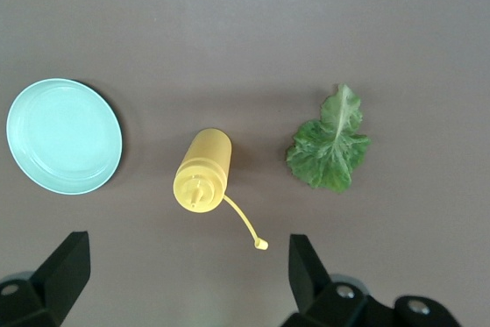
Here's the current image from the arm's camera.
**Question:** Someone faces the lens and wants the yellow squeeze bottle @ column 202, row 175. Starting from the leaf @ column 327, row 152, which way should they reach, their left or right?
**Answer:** right

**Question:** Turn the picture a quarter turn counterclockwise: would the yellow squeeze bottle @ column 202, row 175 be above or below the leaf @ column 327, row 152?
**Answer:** below

